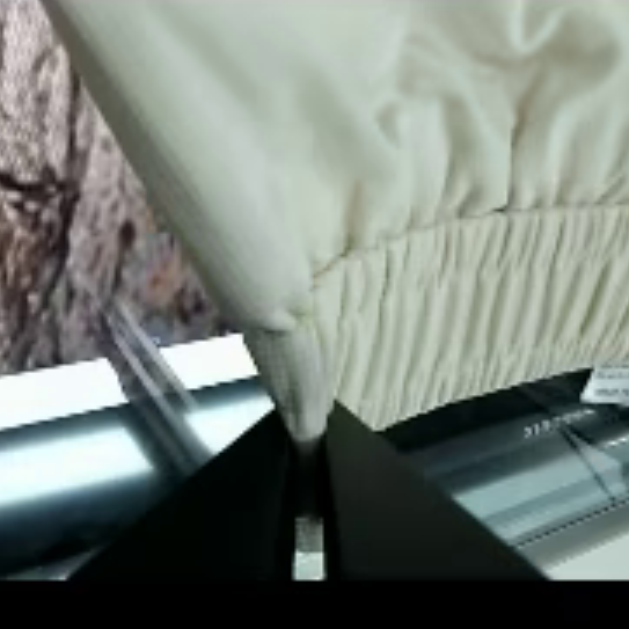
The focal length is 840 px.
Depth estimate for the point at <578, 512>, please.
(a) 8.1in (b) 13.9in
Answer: b
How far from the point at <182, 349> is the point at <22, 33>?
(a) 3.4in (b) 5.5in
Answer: a
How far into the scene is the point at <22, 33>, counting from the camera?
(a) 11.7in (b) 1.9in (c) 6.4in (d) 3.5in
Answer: c
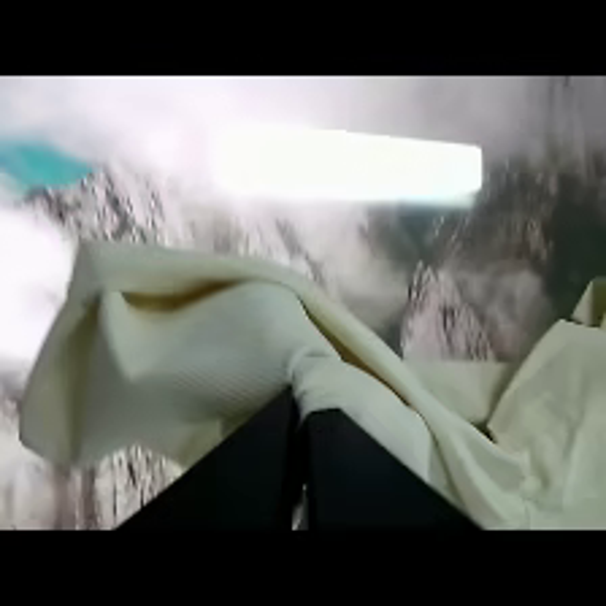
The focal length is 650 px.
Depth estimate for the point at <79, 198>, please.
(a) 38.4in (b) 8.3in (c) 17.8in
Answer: c
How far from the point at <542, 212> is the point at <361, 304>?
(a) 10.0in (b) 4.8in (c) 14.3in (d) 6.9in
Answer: d
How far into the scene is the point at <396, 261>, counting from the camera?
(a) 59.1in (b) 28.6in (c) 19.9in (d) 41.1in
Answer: c
